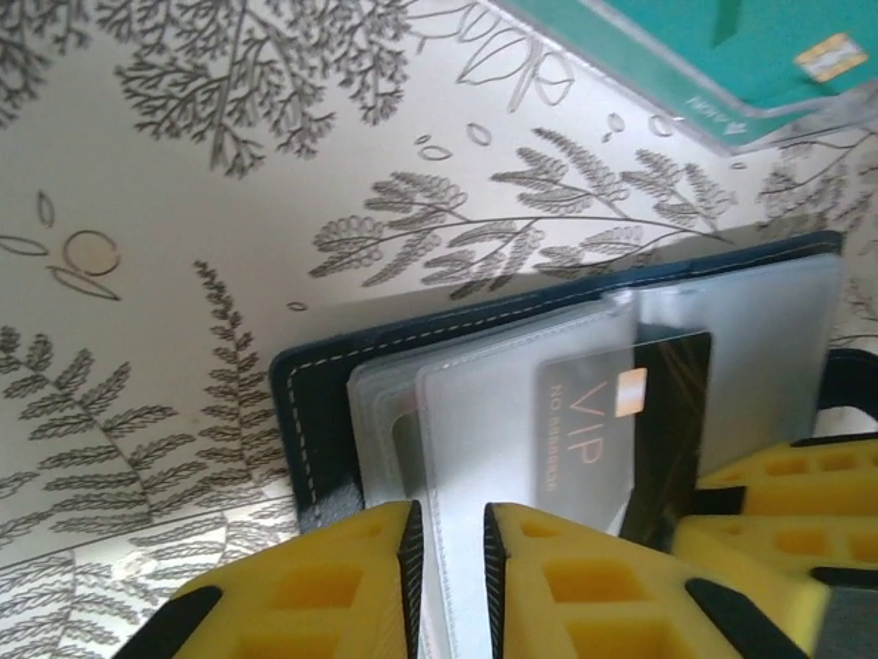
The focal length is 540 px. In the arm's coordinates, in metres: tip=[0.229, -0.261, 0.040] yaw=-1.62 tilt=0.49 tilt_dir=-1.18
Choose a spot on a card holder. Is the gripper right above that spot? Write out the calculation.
Card holder: at (309, 398)
Spot straight below the gripper: (419, 484)
Offset right in the image ≈ -0.019 m
Offset up in the image ≈ 0.020 m
Image right, in the arm's axes = (cos(yaw), sin(yaw)) = (cos(-1.62), sin(-1.62)) = (-0.049, -0.999)
Image up, in the arm's axes = (-sin(yaw), cos(yaw)) = (0.999, -0.049)
Move = offset right × image right + offset up × image up = -0.019 × (-0.049, -0.999) + 0.020 × (0.999, -0.049) = (0.021, 0.018) m
Target = tip + move = (0.229, -0.261) + (0.021, 0.018) = (0.250, -0.243) m
Distance to move = √(0.021² + 0.018²) = 0.028 m
Lined up (within 0.02 m)? 0.028 ≥ 0.02, so no
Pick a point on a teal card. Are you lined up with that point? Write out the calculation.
Teal card: at (686, 55)
Spot straight below the gripper: (419, 484)
Offset right in the image ≈ 0.058 m
Offset up in the image ≈ 0.083 m
Image right, in the arm's axes = (cos(yaw), sin(yaw)) = (cos(-1.62), sin(-1.62)) = (-0.049, -0.999)
Image up, in the arm's axes = (-sin(yaw), cos(yaw)) = (0.999, -0.049)
Move = offset right × image right + offset up × image up = 0.058 × (-0.049, -0.999) + 0.083 × (0.999, -0.049) = (0.080, -0.062) m
Target = tip + move = (0.229, -0.261) + (0.080, -0.062) = (0.309, -0.323) m
Distance to move = √(0.080² + (-0.062)²) = 0.101 m
Lined up (within 0.02 m)? 0.101 ≥ 0.02, so no
